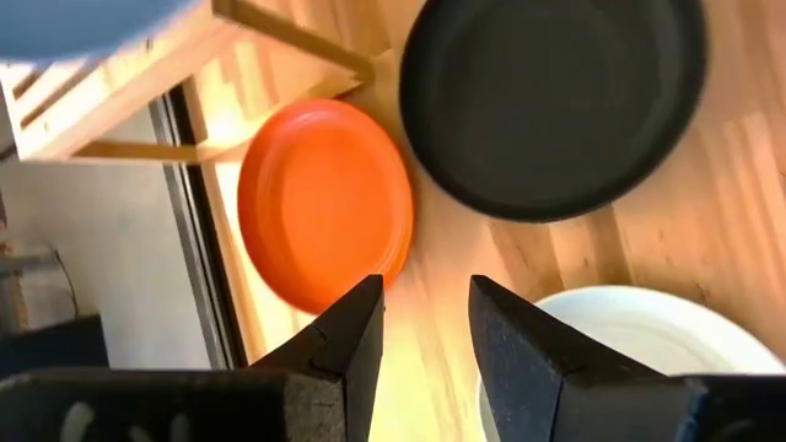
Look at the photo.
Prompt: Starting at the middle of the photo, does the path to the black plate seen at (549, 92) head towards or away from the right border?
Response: Towards.

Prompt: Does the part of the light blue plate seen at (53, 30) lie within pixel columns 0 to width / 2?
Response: Yes.

